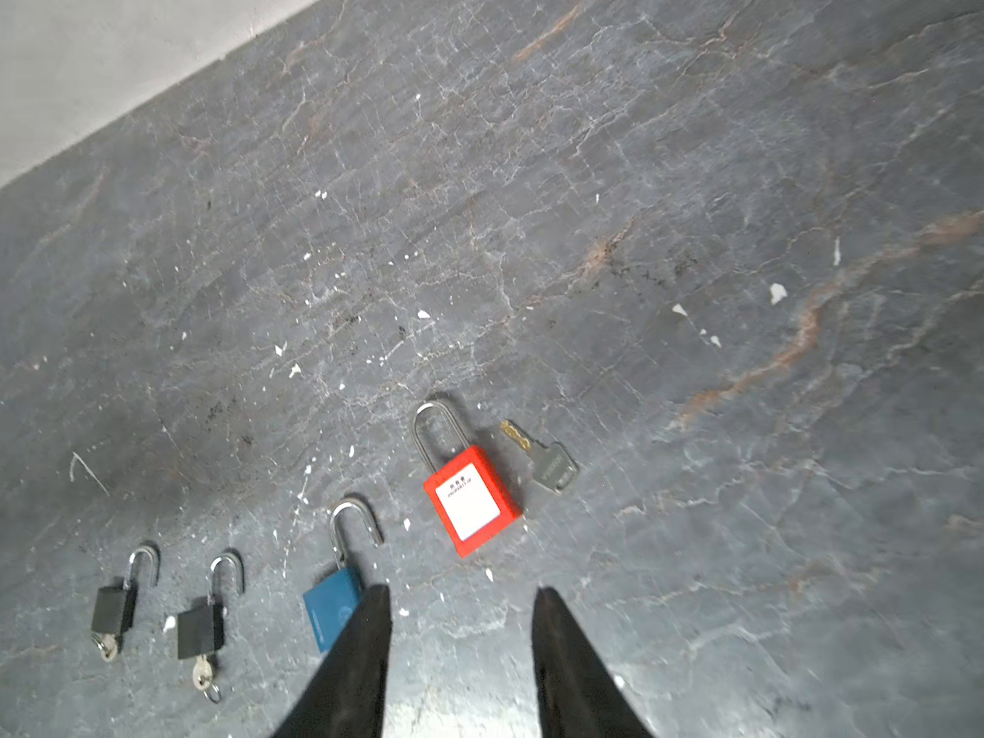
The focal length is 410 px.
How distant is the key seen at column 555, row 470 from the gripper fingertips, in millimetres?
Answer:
153 mm
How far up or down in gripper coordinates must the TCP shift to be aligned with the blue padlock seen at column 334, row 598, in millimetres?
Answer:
144 mm down
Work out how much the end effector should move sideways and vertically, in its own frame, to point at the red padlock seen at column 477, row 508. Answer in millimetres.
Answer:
10 mm to the right, 80 mm down
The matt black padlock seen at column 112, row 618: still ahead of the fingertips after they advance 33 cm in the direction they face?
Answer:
No
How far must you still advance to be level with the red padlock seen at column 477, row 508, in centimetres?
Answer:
11.1 cm
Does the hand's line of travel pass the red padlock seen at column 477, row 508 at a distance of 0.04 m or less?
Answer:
No
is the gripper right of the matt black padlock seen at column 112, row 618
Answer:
Yes
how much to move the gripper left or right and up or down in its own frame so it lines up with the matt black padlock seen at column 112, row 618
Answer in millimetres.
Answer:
264 mm to the left, 213 mm down
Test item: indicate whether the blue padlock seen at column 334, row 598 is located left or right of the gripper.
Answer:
Left
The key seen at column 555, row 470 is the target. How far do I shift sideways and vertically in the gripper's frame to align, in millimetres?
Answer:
56 mm to the right, 68 mm down
